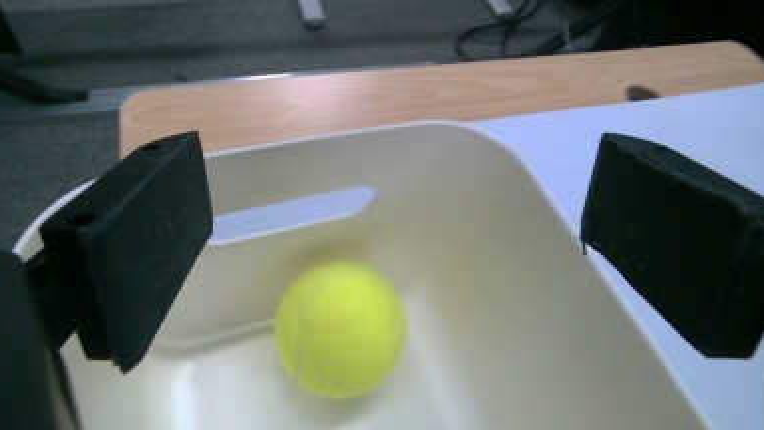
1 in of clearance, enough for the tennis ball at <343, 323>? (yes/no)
No.
